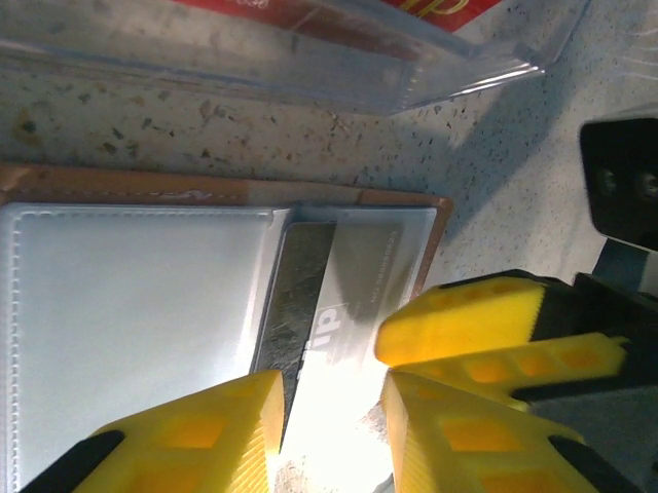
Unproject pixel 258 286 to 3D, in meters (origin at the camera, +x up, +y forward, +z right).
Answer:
(-0.011, 0.112, -0.020)

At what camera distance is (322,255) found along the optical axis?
12.6 centimetres

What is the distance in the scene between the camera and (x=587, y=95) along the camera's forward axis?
25.5cm

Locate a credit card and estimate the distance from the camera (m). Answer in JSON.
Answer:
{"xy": [305, 300], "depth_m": 0.129}

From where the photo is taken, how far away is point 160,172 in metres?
0.09

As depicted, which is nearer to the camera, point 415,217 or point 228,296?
point 228,296

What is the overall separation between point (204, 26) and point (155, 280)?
0.05 m

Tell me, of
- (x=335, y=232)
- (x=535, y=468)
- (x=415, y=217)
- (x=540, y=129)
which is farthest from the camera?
(x=540, y=129)

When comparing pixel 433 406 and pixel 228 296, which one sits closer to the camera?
pixel 433 406

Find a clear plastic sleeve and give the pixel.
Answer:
[411, 72]

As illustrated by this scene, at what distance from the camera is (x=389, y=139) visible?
5.24 inches

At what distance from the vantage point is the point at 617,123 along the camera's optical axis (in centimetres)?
12.6

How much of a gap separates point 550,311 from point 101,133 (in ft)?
0.49

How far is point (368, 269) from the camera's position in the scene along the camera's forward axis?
0.15m

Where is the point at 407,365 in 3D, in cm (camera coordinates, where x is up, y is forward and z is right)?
(-3.5, 11.7, 2.3)

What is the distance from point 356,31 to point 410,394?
0.291 ft

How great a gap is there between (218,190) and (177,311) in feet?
0.10

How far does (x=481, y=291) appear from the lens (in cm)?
15.1

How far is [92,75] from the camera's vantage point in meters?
0.07
